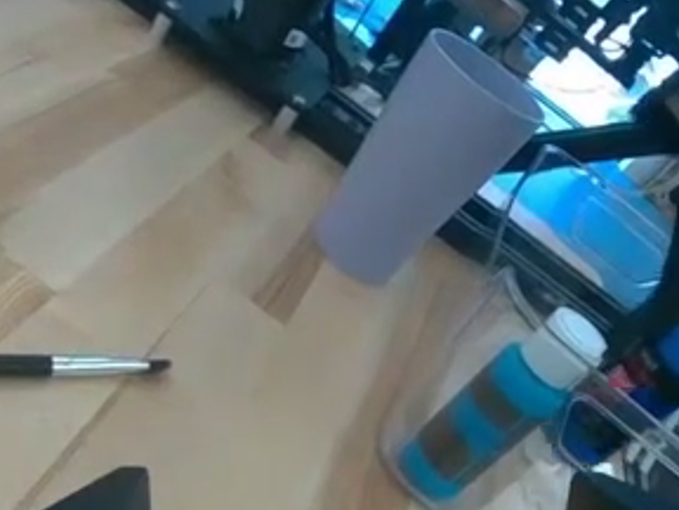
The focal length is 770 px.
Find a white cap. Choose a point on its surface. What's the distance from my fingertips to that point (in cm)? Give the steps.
Where the fingertips would meet: at (363, 499), depth ~ 11.0 cm
White cap: at (567, 345), depth ~ 29.9 cm
Ahead = object depth - fingertip depth = 29.9 - 11.0 = 18.9 cm
Right of the fingertips ~ 9.8 cm
Down from the fingertips ~ -2.7 cm
Distance = sqrt(ahead**2 + right**2 + down**2) = sqrt(18.9**2 + 9.8**2 + (-2.7)**2) = 21.5 cm
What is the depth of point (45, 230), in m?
0.337
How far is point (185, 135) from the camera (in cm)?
46.4
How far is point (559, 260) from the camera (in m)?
0.592
